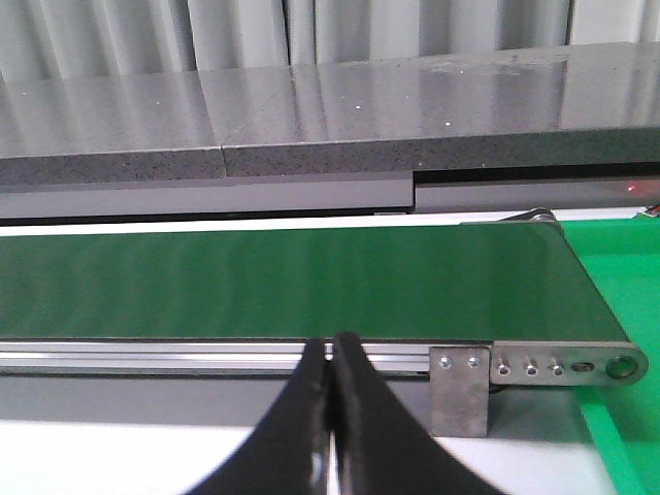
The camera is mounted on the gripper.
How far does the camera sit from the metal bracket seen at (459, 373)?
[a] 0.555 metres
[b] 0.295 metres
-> b
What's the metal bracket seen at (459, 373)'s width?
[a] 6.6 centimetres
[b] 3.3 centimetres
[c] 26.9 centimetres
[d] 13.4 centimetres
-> b
